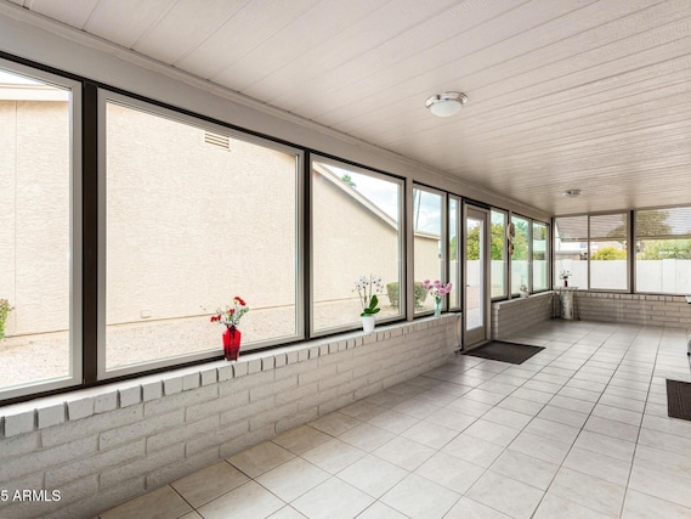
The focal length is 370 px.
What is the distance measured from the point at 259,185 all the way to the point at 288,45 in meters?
1.12

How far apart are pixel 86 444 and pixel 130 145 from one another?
163cm

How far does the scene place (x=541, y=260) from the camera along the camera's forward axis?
8039mm

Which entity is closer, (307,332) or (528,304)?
(307,332)

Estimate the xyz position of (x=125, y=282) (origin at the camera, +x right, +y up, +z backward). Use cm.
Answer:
(-128, -13, -220)

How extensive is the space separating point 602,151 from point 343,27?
3.18 metres

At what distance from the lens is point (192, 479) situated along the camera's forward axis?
2202 mm

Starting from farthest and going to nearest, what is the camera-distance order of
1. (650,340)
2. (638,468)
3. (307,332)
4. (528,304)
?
(528,304) > (650,340) > (307,332) > (638,468)

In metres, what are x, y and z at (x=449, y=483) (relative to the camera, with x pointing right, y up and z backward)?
(0.61, -1.30, -2.10)

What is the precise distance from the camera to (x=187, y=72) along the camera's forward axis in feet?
7.58

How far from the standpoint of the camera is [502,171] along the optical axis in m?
4.55

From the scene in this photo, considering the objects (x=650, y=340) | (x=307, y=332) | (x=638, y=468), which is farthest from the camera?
(x=650, y=340)

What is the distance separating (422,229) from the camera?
14.5ft

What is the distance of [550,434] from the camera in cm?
265

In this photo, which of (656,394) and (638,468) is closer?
(638,468)

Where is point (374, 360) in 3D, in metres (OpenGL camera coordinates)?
(0.29, -0.97, -3.50)

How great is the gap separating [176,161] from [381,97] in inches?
57.1

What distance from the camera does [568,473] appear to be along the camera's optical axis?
7.08ft

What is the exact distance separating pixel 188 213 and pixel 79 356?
1016mm

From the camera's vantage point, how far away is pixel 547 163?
409 cm

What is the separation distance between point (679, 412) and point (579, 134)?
99.6 inches

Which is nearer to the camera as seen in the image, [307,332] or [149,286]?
[149,286]

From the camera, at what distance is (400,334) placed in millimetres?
3794
